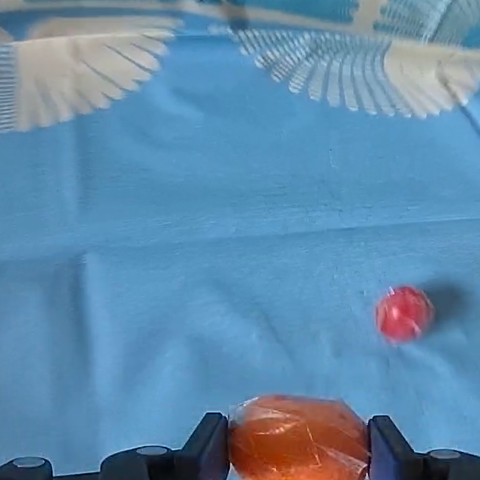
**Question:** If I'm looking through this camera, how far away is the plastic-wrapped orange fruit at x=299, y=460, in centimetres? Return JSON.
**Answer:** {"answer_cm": 13.1}

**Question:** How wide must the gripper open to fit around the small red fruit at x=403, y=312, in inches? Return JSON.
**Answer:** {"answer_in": 1.2}

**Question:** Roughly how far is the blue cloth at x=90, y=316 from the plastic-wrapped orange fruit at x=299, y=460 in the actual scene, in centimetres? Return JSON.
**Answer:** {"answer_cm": 17.5}

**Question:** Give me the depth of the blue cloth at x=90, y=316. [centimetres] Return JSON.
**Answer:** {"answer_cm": 26.9}

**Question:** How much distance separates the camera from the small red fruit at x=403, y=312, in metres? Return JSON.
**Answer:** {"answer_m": 0.289}

